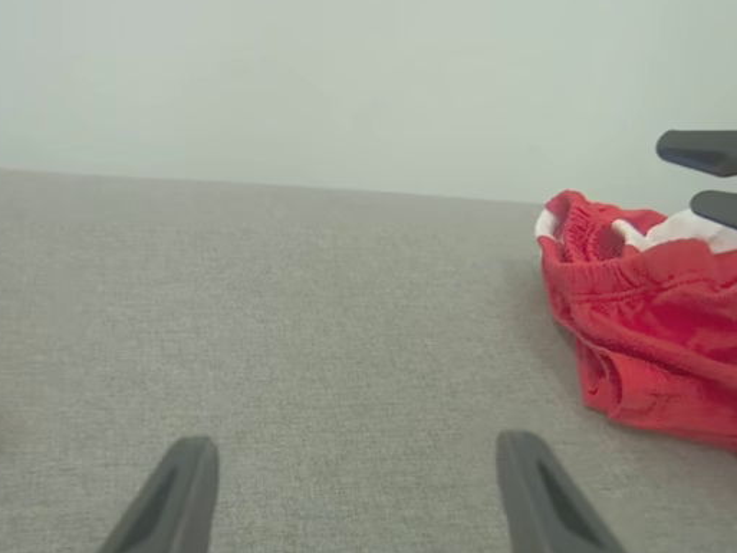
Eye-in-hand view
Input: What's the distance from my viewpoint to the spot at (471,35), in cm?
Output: 64.0 cm
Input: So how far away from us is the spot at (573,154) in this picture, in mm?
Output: 715 mm
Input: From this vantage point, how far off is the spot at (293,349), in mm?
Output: 284 mm
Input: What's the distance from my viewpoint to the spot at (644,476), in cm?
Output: 25.4 cm
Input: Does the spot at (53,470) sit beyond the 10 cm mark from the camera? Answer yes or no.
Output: yes
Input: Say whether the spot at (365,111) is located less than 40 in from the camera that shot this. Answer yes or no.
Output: yes
